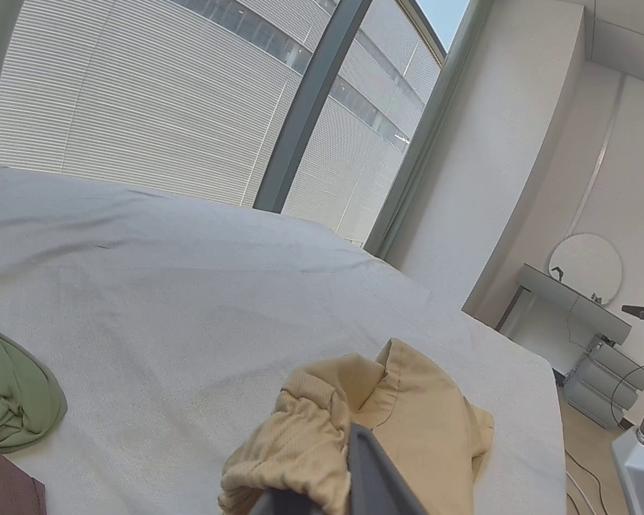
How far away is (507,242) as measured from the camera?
2020mm

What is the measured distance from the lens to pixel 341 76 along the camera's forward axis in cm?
144.7

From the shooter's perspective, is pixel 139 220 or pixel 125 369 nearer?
pixel 125 369

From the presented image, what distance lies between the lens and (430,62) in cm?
191.6

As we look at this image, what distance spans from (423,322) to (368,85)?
59.12 inches

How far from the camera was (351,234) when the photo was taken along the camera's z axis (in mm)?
2118

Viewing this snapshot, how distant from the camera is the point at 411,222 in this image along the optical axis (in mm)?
2141

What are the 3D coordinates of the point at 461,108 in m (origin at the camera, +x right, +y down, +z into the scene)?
(1.057, -1.169, 1.925)

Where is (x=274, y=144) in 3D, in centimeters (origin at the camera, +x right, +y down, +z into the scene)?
(-25.9, -61.7, 149.5)

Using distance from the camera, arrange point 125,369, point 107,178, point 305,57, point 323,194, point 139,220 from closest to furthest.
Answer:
point 125,369 < point 139,220 < point 107,178 < point 305,57 < point 323,194

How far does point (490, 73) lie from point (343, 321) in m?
2.35

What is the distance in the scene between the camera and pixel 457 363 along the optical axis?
1.940 feet

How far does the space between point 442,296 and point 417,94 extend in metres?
1.54

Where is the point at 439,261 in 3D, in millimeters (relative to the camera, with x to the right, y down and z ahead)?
(869, 25, 2016)

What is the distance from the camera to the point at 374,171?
1989mm

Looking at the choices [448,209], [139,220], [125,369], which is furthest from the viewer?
[448,209]

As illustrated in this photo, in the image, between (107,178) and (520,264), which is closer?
(107,178)

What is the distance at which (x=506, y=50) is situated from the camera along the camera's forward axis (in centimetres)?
171.3

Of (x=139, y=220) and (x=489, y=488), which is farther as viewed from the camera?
(x=139, y=220)

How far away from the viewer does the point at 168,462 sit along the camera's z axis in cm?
18.8

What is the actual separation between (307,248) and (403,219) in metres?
1.32

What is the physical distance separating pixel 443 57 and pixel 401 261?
171.7cm

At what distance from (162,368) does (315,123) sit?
142.0 cm
